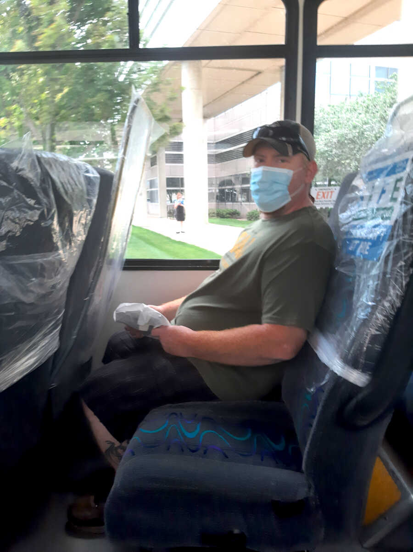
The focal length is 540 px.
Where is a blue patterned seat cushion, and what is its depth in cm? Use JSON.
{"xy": [220, 434], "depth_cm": 138.3}
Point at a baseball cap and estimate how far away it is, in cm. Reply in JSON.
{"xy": [283, 139], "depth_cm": 165.9}
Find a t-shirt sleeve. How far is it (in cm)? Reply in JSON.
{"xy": [294, 285], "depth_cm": 144.5}
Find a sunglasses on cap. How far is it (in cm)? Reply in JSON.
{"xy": [282, 136], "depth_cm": 166.2}
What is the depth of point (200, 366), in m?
1.58
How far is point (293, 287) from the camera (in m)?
1.44
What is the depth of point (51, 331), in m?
1.50
